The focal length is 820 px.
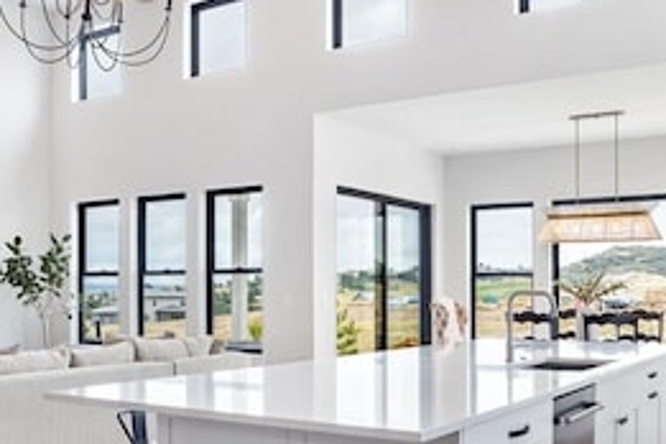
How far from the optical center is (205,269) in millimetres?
8371

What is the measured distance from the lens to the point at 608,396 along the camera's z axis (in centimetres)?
341

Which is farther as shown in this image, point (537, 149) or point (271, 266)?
point (537, 149)

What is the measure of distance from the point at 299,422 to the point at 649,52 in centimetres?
486

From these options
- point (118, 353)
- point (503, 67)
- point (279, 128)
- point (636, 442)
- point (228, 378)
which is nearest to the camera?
point (228, 378)

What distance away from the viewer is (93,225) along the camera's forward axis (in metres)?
9.44

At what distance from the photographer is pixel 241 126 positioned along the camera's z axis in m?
8.06

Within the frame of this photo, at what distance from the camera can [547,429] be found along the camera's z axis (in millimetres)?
2699

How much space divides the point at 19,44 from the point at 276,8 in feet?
10.9

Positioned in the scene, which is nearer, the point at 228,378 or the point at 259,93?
the point at 228,378

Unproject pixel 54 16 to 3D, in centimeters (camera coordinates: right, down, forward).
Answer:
(-325, -234, 995)

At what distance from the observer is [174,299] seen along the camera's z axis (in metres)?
8.68

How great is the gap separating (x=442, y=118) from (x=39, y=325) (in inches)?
198

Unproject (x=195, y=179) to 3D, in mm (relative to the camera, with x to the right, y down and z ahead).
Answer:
(-1389, -393, 8378)

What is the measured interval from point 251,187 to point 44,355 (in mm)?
3432

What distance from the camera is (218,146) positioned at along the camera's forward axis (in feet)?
27.0

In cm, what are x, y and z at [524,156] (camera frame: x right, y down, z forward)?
(210, -68, 930)

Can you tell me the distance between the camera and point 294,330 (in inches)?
297

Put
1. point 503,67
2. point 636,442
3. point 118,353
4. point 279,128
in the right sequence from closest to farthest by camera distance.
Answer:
point 636,442, point 118,353, point 503,67, point 279,128

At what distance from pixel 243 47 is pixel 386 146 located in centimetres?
173

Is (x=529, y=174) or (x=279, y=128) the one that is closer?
(x=279, y=128)

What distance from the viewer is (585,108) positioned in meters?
7.22

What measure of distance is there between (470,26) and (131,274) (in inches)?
176
